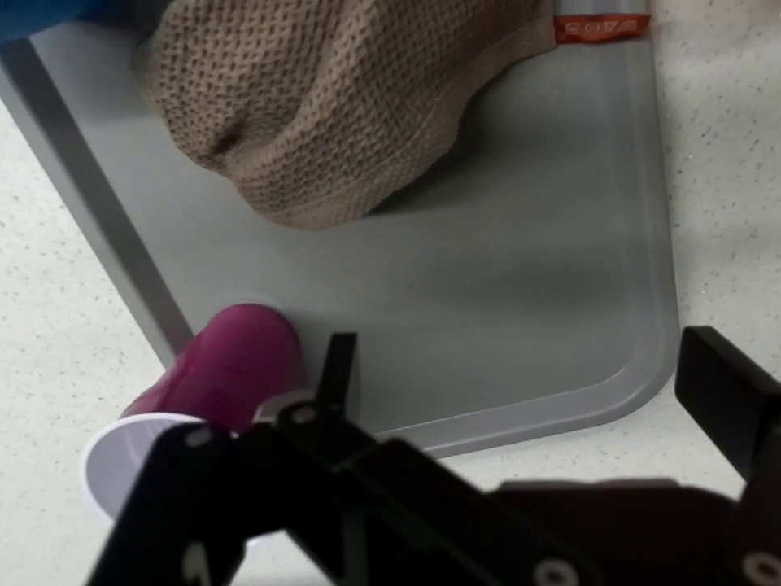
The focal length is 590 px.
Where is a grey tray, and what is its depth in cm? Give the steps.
Pixel: (497, 283)
Edge pixels: (87, 236), (669, 249)
Span in the image = sqrt((669 - 87)^2 + (249 - 236)^2) = 582 px
True span: about 31.8 cm
Depth = focal length * true span / span in the image = 590 * 31.8 / 582 = 32.2 cm
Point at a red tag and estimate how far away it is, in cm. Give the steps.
Pixel: (587, 27)
Edge pixels: (556, 30), (647, 26)
Span in the image = sqrt((647 - 556)^2 + (30 - 26)^2) = 91 px
True span: about 4.1 cm
Depth = focal length * true span / span in the image = 590 * 4.1 / 91 = 26.6 cm
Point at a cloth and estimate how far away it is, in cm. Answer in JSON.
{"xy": [309, 92], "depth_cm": 21.9}
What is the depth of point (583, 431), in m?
0.41
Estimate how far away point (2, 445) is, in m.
0.43
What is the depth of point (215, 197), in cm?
32.9
